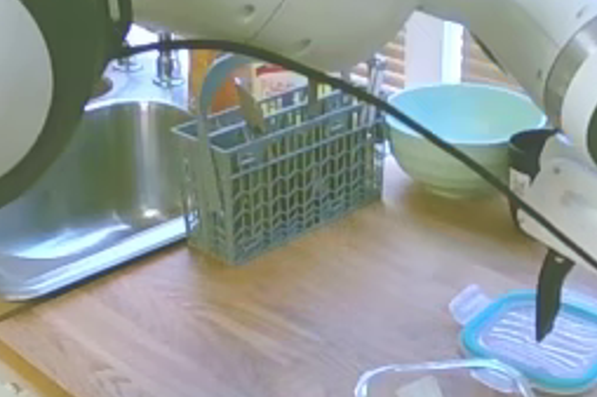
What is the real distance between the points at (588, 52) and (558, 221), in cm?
20.2
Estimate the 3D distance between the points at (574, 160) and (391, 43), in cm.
29.7
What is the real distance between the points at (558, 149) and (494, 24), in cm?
14.3
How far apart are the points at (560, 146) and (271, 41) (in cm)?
35.9
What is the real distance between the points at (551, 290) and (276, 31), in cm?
42.5
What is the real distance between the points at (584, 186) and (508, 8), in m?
0.160
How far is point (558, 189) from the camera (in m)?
0.685
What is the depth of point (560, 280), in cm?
72.7
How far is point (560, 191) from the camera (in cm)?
68.4
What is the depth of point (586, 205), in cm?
67.8
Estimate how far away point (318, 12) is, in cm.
36.8
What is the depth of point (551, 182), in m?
0.686
